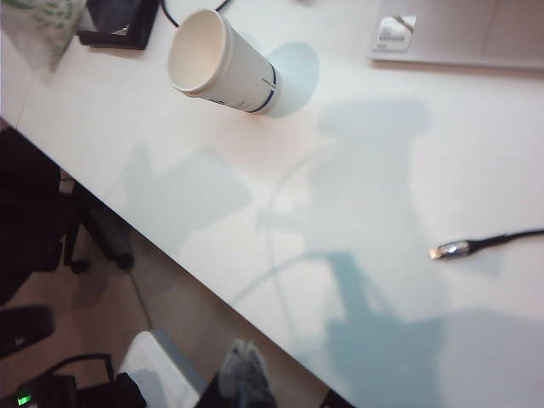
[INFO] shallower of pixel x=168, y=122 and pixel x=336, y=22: pixel x=336, y=22
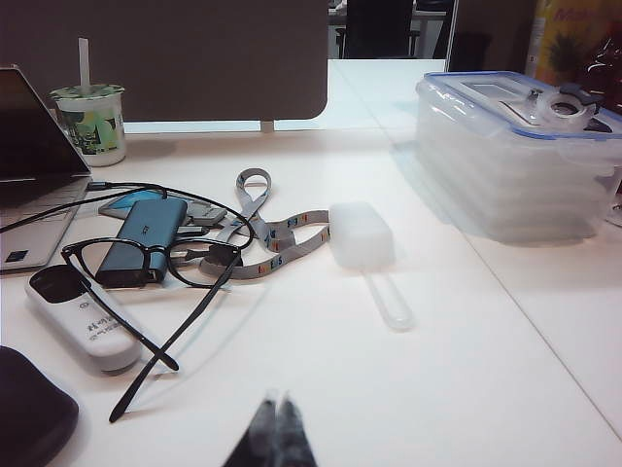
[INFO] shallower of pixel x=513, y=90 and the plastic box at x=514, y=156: plastic box at x=514, y=156
